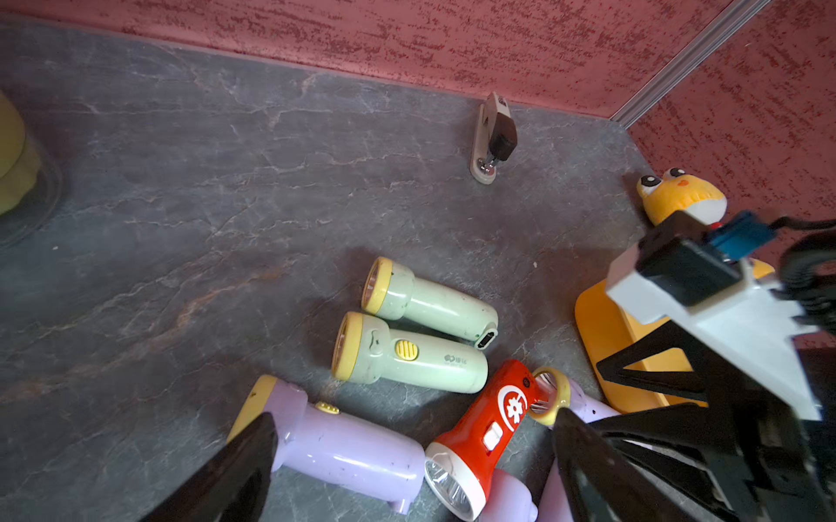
L/R of the red flashlight w.r.t. gripper: right
forward reach from the gripper tips to the red flashlight: 0.06m
